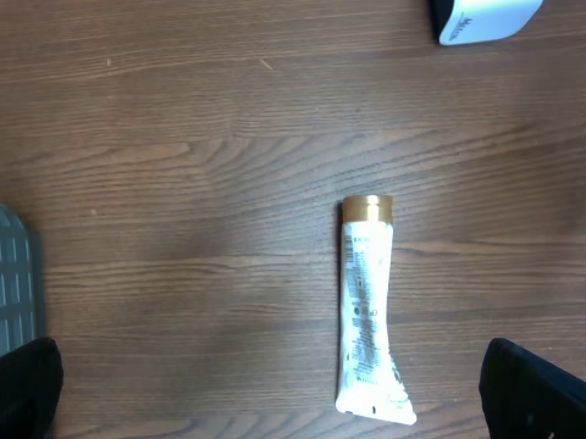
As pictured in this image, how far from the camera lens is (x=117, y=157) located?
412mm

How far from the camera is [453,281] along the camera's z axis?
421 mm

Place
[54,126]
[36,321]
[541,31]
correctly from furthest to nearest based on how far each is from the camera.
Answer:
[541,31]
[54,126]
[36,321]

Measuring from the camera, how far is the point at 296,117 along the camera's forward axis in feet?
1.404

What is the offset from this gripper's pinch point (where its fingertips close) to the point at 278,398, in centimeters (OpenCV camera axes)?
(-0.7, 14.7, 30.5)

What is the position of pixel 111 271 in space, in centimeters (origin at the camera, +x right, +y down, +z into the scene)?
(-19.0, 5.4, 40.1)

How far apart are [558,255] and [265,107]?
0.345 metres

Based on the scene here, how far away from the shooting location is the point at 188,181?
0.414 metres

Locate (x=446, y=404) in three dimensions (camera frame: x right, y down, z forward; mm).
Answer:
(154, 187, 409)

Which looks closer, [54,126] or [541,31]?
[54,126]

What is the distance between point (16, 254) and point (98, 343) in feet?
0.399

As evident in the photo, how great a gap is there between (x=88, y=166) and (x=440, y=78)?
392mm

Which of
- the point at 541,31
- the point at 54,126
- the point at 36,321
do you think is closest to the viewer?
the point at 36,321

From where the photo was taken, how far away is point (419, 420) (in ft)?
1.330

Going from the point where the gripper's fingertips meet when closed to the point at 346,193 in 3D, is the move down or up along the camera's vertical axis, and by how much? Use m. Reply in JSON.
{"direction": "up", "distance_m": 0.062}

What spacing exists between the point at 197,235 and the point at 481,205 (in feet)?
0.987

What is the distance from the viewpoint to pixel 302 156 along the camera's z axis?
424 millimetres

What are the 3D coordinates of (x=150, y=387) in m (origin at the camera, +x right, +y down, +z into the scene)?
(-0.146, 0.171, 0.393)

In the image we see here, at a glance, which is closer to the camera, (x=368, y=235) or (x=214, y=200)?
(x=368, y=235)

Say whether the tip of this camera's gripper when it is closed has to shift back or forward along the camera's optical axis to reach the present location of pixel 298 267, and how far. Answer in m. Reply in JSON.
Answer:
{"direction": "forward", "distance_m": 0.318}

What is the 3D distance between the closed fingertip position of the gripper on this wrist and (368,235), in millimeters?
291

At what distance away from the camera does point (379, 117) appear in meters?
0.433

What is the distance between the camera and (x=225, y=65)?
0.429 m

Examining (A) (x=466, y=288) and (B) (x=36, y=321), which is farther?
(A) (x=466, y=288)

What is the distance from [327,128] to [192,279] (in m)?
0.215

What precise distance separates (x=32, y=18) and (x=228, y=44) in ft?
0.736

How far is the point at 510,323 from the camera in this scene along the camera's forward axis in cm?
42.0
